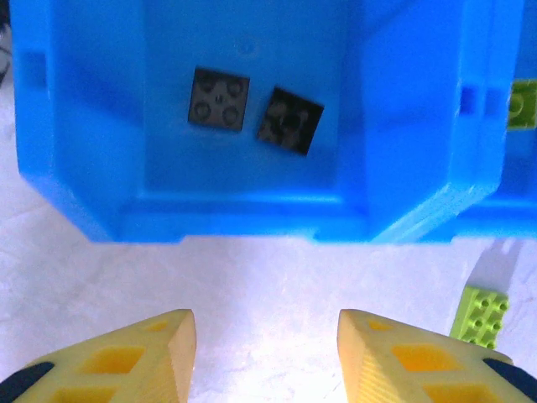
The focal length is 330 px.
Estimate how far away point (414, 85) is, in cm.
13.8
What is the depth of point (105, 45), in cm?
13.8
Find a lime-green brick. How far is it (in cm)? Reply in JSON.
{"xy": [482, 310], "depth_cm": 24.7}
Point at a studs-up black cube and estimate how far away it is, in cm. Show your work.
Location: (219, 92)
Opposite edges: (214, 126), (223, 73)
Size in the image = sqrt((223 - 214)^2 + (126 - 73)^2) = 54 px
True size: about 3.0 cm
Depth = focal length * true size / size in the image = 330 * 3.0 / 54 = 18.3 cm
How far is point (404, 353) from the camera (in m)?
0.070
